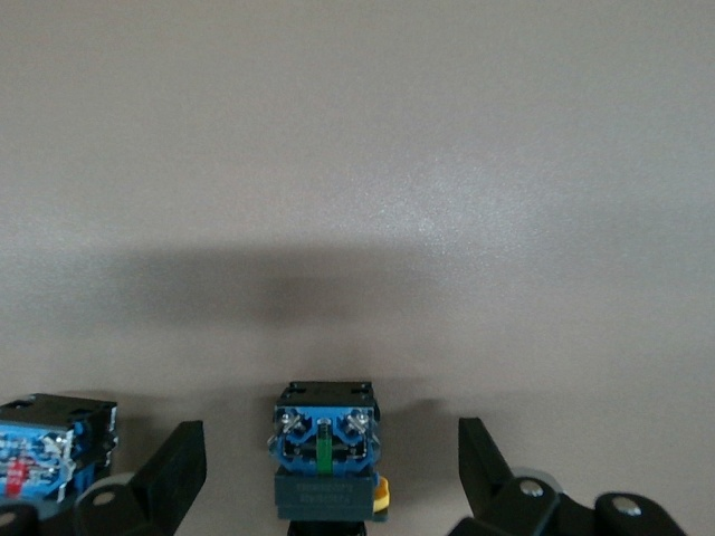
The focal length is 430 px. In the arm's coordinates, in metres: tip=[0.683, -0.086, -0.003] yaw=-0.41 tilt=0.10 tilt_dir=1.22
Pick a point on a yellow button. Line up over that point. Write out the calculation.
Yellow button: at (382, 495)
Where the gripper would land: (331, 427)
Error right in the image ≈ 0.018 m
Error up in the image ≈ -0.019 m
Image right, in the arm's axes = (cos(yaw), sin(yaw)) = (cos(-0.41), sin(-0.41)) = (0.917, -0.399)
Image up, in the arm's axes = (-sin(yaw), cos(yaw)) = (0.399, 0.917)
Move = error right × image right + error up × image up = 0.018 × (0.917, -0.399) + (-0.019) × (0.399, 0.917) = (0.009, -0.025) m
Target = tip + move = (0.683, -0.086) + (0.009, -0.025) = (0.692, -0.111) m
Length of the move = √(0.009² + (-0.025)²) = 0.027 m
Lined up before the move (within 0.02 m)? 0.027 ≥ 0.02, so no
